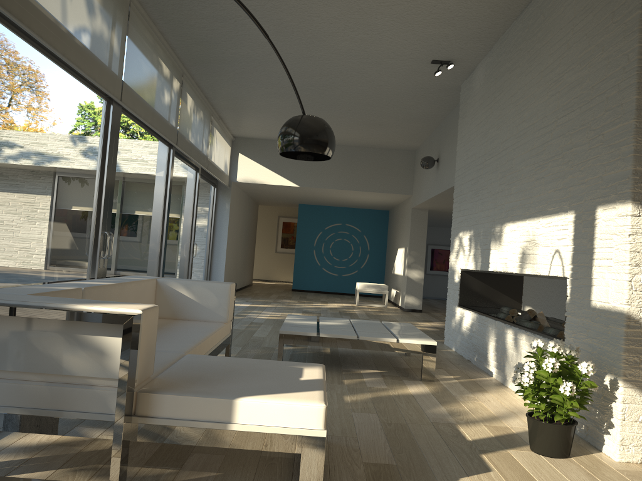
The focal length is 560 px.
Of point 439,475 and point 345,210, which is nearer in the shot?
point 439,475

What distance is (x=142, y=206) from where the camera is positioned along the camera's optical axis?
19.0 feet

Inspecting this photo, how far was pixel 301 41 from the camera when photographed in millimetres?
5600

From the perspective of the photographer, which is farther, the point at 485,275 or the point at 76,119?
the point at 485,275

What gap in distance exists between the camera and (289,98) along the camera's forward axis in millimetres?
7659

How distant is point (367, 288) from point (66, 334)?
919 centimetres

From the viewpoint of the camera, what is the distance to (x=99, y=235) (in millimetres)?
4626

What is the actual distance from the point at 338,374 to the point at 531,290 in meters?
6.09

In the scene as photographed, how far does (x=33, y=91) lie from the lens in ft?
11.4

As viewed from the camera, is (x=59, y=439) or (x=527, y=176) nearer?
(x=59, y=439)

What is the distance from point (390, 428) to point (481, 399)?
1102 millimetres

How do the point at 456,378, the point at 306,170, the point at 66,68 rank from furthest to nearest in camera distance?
the point at 306,170 → the point at 456,378 → the point at 66,68

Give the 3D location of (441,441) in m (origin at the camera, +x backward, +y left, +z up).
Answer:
(-2.84, -0.61, -1.06)

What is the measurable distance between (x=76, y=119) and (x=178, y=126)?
9.87 feet

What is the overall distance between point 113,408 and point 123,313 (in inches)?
13.5

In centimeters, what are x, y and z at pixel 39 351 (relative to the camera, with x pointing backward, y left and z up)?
(-197, 100, -42)

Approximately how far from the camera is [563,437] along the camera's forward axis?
2691 mm

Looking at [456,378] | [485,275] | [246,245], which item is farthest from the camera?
[246,245]

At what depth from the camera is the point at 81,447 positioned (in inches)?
93.7

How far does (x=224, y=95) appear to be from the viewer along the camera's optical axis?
25.5 ft

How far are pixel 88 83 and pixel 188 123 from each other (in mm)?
2907

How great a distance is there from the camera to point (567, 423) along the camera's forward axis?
2.72 metres

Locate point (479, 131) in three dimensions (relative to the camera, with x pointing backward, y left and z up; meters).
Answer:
(-5.64, -1.61, 1.03)
